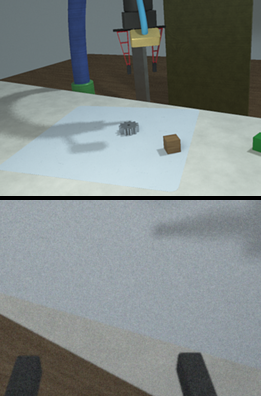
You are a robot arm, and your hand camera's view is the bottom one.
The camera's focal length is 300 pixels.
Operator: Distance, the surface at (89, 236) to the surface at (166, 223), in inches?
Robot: 2.4 inches
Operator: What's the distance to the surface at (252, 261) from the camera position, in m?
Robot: 0.268 metres
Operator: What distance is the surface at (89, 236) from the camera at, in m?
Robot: 0.237 metres
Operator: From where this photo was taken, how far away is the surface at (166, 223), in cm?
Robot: 23.9 centimetres
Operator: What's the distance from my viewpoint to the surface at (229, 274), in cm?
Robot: 27.3 centimetres
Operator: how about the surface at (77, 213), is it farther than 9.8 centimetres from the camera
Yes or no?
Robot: yes
